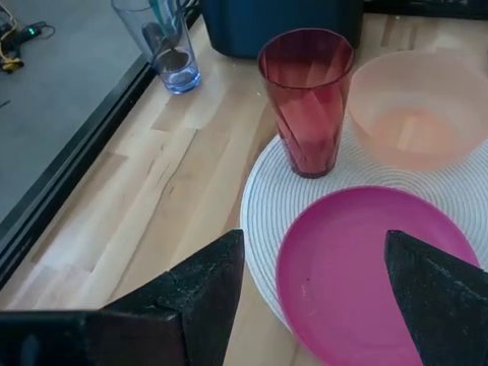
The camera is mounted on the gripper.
Would turning the camera right swing it toward or away from the pink plate at (336, 293)?
A. toward
B. away from
A. toward
Is the pixel column number of the pink plate at (336, 293) higher than that of the image's centre column?
A. no
B. yes
B. yes
